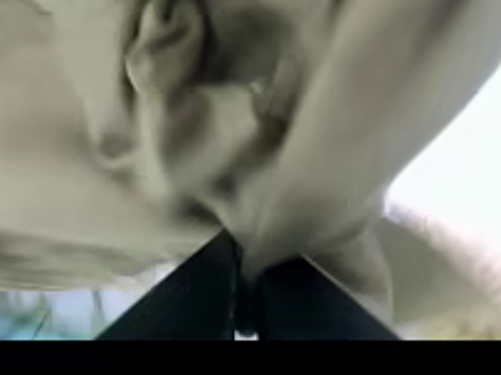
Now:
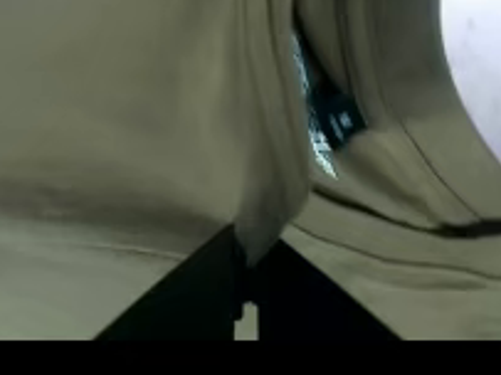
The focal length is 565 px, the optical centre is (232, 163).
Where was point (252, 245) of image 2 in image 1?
on the gripper
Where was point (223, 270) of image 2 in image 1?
on the gripper
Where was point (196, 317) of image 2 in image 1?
on the gripper
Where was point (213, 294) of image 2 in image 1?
on the gripper
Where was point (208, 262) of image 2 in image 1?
on the gripper
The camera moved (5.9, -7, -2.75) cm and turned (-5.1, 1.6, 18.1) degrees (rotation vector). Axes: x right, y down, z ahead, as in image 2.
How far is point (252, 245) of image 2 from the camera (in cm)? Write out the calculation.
In image 1: it moves with the camera, so can't triangulate
Depth ≈ 14.9 cm
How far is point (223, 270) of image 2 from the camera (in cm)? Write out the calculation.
In image 1: it moves with the camera, so can't triangulate
Depth ≈ 12.9 cm
